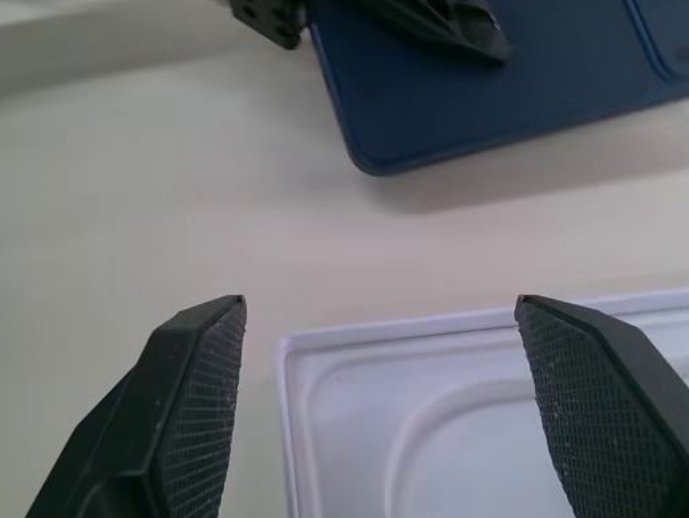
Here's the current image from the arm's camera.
greater camera distance (pixel (672, 5), pixel (660, 316)) = pixel (672, 5)
measured depth of pixel (295, 197) (m) = 0.194
dist pixel (660, 316) to pixel (672, 5) (m) = 0.120
pixel (591, 185) distance to camera (m) = 0.205
